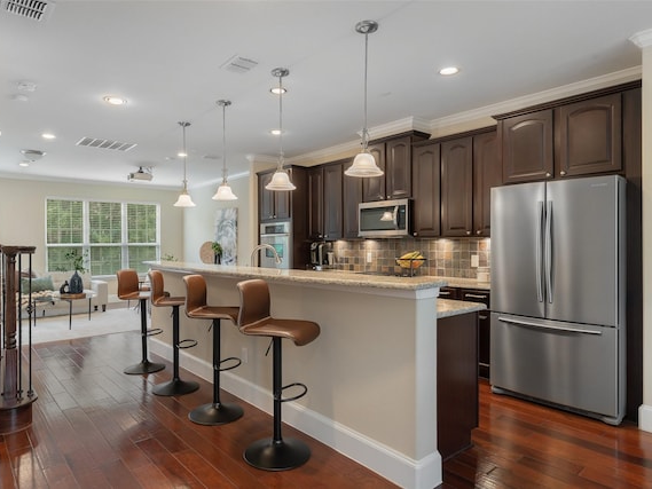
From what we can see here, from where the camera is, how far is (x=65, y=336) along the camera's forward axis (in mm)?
5958

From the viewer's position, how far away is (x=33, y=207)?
8.31 meters

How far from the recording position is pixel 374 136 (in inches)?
210

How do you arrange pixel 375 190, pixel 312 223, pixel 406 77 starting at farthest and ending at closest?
pixel 312 223 → pixel 375 190 → pixel 406 77

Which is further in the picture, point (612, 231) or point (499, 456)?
point (612, 231)

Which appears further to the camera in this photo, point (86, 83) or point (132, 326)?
point (132, 326)

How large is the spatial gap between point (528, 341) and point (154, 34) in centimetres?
358

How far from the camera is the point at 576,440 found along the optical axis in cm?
286

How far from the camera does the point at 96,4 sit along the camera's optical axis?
2440 millimetres

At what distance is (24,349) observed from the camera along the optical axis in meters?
5.32

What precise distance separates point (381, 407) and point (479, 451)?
0.76 m

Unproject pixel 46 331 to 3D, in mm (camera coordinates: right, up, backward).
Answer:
(-4187, -1304, -6279)

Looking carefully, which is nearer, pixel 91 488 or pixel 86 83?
pixel 91 488

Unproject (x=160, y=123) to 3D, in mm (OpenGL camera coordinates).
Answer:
(-1896, 1395, -4857)

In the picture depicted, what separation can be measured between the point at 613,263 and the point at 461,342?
1379 mm

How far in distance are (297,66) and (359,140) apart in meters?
2.39

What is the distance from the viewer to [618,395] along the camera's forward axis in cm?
309

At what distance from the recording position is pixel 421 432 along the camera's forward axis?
7.40 feet

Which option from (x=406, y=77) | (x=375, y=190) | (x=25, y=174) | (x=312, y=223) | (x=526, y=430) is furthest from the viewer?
(x=25, y=174)

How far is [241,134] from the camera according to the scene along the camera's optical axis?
5387mm

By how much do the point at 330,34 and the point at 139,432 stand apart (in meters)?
2.98

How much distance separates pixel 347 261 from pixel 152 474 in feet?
13.2

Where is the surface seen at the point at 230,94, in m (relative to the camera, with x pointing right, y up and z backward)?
(-0.88, 1.39, -3.94)
